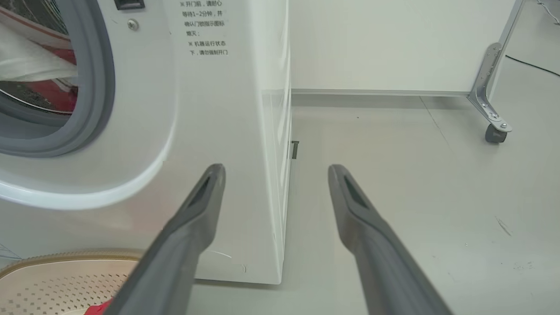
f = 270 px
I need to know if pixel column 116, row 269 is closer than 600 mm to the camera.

yes

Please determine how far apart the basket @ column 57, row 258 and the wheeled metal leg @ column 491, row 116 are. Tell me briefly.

Straight line: 992 mm.

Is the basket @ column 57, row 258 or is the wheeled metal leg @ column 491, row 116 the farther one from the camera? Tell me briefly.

It's the wheeled metal leg.

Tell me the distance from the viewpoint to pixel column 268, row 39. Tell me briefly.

About 216 mm from the camera.

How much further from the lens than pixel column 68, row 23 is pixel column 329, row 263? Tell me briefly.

Pixel column 329, row 263 is farther by 309 mm.

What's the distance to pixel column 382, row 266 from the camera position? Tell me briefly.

That's 67 mm.

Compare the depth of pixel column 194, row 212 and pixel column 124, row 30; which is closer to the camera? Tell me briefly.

Pixel column 194, row 212, it seems.

